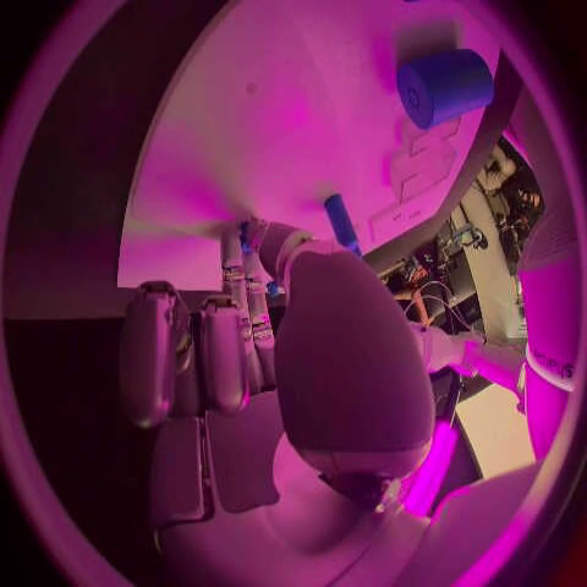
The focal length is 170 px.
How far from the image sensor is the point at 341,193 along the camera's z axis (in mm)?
135

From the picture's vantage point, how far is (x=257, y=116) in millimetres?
61

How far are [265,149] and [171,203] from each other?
0.062m

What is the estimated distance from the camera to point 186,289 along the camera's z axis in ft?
0.638

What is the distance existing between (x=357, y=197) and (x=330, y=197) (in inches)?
1.72

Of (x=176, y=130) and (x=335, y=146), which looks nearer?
(x=176, y=130)

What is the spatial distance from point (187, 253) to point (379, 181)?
0.189m

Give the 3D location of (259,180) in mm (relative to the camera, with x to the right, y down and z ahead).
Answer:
(-19, -57, 95)

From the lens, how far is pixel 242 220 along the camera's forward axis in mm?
121

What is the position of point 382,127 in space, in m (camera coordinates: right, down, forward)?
(0.064, -0.092, 0.083)

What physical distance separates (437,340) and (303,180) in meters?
0.479

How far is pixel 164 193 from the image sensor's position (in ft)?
0.235

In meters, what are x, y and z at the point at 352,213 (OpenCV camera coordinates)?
(0.072, -0.072, 0.173)

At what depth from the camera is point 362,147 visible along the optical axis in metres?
0.096

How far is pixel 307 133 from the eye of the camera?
7.8 cm

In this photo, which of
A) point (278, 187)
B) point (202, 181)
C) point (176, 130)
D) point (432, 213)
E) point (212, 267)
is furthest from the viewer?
point (432, 213)

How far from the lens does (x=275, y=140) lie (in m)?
0.075

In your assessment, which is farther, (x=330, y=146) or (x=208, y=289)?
(x=208, y=289)

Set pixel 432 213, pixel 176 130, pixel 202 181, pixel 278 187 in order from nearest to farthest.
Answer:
pixel 176 130, pixel 202 181, pixel 278 187, pixel 432 213

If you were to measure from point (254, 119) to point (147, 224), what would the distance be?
85 millimetres

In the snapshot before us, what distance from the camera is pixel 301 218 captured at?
14.7 centimetres

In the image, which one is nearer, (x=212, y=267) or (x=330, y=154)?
(x=330, y=154)

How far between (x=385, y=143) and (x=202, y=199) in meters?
0.137
